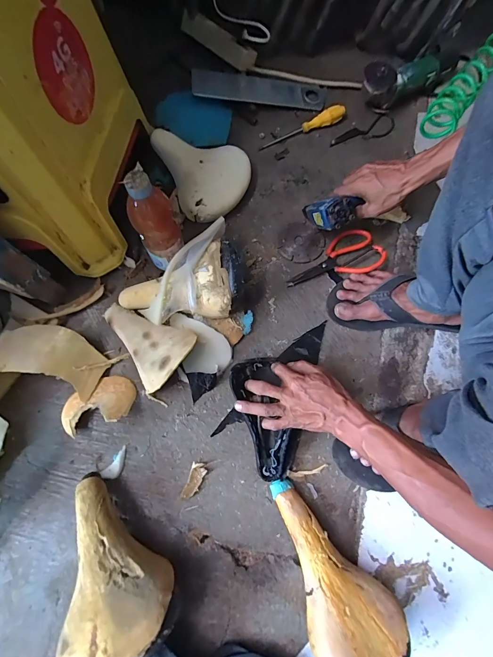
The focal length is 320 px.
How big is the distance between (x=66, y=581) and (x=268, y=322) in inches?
20.27

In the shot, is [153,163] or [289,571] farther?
[153,163]

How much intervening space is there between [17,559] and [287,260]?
67.3 centimetres

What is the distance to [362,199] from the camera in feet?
1.854

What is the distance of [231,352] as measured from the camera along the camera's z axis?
1.936 ft

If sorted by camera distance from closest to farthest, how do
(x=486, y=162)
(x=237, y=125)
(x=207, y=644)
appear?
(x=486, y=162)
(x=207, y=644)
(x=237, y=125)

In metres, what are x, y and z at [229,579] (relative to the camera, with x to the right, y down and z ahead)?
(-0.026, 0.387, 0.497)

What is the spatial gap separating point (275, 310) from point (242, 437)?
24.0 cm

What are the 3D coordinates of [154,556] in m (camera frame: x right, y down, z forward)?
(-0.131, 0.324, 0.458)

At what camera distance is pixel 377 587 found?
0.462m

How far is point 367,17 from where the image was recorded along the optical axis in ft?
2.565

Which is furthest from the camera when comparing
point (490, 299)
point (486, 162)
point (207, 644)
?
point (207, 644)

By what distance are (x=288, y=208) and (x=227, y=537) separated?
62.5cm

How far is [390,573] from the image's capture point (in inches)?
19.55

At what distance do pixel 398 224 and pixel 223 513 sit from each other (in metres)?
0.655

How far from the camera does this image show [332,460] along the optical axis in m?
0.552

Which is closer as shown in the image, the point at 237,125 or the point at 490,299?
the point at 490,299

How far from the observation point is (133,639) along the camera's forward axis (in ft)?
1.275

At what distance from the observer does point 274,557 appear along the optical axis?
1.681 feet

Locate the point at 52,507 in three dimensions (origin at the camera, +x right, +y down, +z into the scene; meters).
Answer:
(-0.309, 0.284, 0.513)

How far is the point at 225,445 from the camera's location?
1.817ft

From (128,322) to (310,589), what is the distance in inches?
19.56

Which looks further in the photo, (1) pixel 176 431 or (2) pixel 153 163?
(2) pixel 153 163
